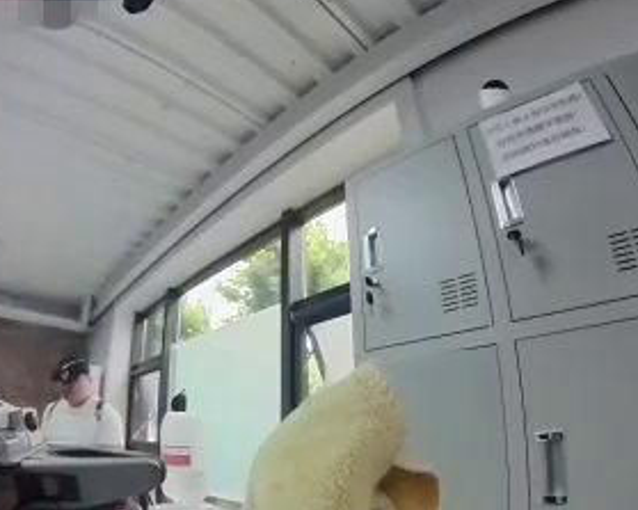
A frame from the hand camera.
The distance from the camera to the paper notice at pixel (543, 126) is 59.4 centimeters.
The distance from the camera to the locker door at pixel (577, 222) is 49.8 centimeters.
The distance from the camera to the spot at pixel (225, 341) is 248.7 centimeters.
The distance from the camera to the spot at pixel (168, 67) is 168.6 centimeters.
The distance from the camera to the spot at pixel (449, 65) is 146.5 centimeters.
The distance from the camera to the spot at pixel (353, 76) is 166.8 centimeters.
